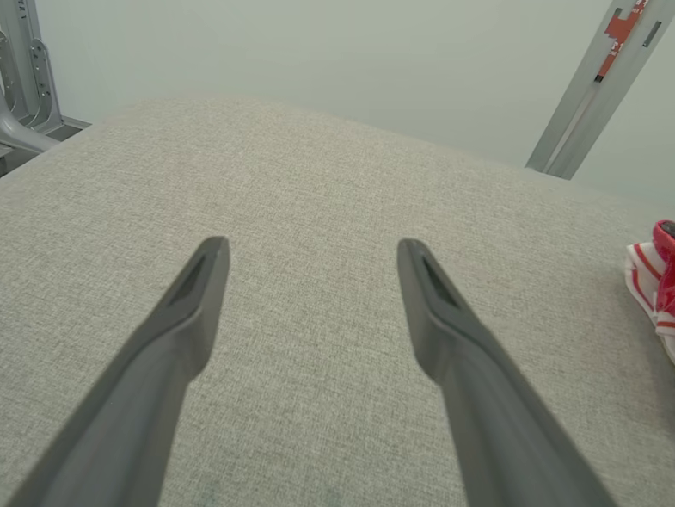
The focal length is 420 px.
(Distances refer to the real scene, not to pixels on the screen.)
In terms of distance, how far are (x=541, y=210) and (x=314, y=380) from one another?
25.8 centimetres

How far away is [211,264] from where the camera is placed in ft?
0.297

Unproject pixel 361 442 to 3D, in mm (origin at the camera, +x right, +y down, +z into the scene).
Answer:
(10, 82, 189)

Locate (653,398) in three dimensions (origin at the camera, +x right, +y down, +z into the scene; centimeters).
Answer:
(16.6, 7.6, 23.5)

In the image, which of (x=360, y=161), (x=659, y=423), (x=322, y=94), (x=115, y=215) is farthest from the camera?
(x=322, y=94)

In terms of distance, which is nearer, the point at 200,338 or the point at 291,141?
the point at 200,338

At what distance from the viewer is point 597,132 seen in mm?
680

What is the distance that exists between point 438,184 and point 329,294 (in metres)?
0.170

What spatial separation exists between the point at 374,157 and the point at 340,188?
0.233 ft

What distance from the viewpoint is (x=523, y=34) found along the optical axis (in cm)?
61.8

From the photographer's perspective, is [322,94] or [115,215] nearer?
[115,215]

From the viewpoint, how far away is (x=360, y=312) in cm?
23.8

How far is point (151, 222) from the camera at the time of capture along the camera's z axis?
10.29 inches

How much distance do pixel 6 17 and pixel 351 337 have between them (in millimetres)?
937

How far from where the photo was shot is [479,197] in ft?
1.168

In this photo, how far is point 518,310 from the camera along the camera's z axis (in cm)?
26.3

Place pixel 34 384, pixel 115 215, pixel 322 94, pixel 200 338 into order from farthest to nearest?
pixel 322 94 > pixel 115 215 > pixel 34 384 > pixel 200 338

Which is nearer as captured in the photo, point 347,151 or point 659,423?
point 659,423

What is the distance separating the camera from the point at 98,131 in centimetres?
35.7

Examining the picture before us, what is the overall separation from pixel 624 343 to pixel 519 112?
1.728 ft

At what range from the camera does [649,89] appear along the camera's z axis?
625 millimetres

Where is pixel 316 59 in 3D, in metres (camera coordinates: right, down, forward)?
(-0.036, -0.329, 0.692)

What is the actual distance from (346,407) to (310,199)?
0.157 m
